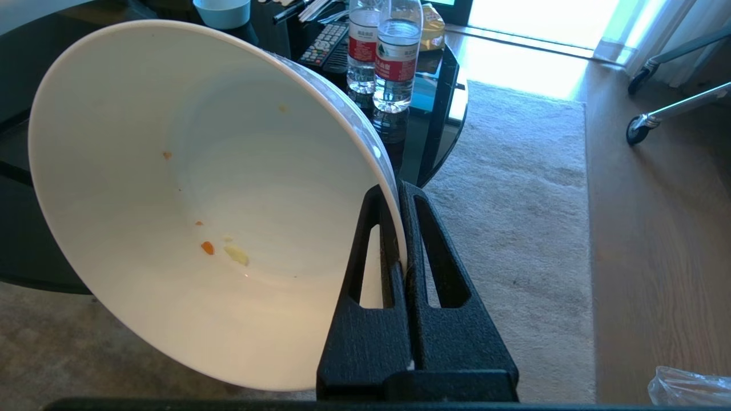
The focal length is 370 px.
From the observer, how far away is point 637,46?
1471 mm

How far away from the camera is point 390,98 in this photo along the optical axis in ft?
1.888

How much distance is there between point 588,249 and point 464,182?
377mm

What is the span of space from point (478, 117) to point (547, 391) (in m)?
0.906

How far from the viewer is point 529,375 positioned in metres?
0.747

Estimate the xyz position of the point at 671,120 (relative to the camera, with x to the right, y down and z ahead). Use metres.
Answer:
(1.106, -0.322, 1.323)

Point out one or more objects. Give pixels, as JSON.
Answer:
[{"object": "dish", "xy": [189, 188]}]

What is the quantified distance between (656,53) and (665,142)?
1.365ft

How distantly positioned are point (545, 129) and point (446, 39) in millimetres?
697

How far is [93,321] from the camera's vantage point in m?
0.789

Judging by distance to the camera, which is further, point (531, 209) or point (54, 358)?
point (531, 209)

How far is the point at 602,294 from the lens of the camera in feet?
2.859

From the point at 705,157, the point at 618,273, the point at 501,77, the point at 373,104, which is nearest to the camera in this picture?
the point at 373,104

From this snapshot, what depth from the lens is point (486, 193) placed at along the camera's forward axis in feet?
3.568

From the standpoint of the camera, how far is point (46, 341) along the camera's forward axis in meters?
0.761

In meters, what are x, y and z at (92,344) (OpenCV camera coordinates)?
(-0.569, 0.281, 0.758)

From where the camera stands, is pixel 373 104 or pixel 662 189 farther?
pixel 662 189

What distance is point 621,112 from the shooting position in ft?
4.441
